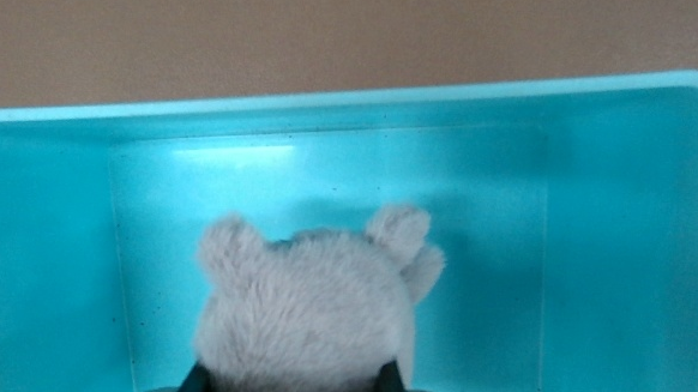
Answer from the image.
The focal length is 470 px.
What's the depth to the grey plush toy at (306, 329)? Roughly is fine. 132 millimetres
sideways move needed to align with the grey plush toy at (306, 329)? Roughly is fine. right 4 millimetres
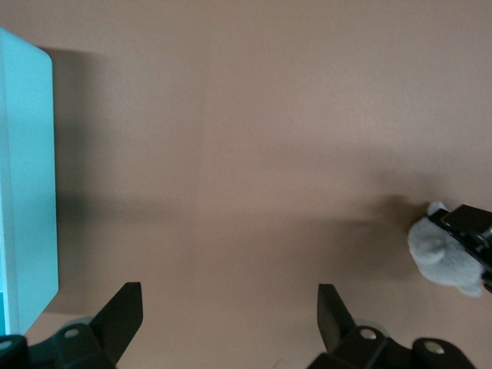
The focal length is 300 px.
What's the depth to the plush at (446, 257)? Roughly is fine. 337 millimetres
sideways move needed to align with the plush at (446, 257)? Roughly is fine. right 236 millimetres
